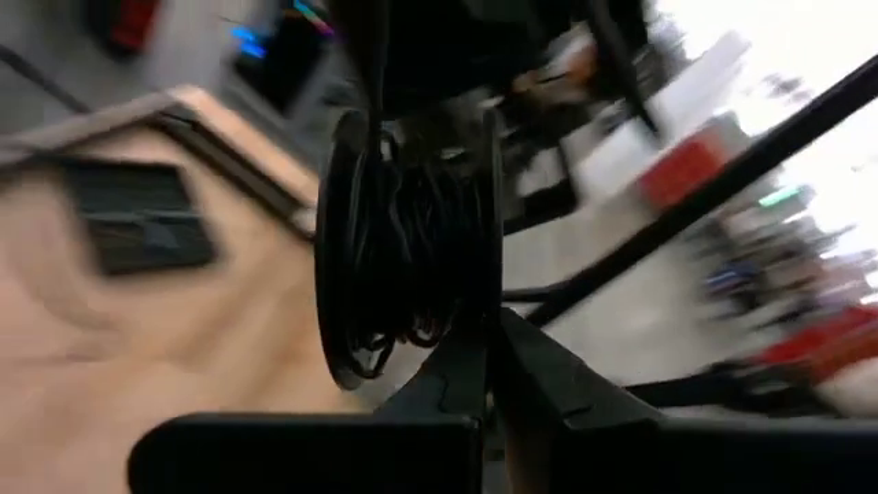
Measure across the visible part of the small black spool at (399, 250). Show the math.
Real size ≈ 4.3 cm
Endpoints: (316, 250), (501, 250)
Size in the image = 501 - 316 = 185 px
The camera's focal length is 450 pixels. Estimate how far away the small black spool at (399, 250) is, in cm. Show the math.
Depth = focal length · real size / size in the image = 450 · 4.3 / 185 = 10.5 cm
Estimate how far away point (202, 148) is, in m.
0.762
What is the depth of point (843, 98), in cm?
54.4
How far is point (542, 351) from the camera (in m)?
0.078
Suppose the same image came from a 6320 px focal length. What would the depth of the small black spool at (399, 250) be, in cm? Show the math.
Depth = focal length · real size / size in the image = 6320 · 4.3 / 185 = 146.9 cm
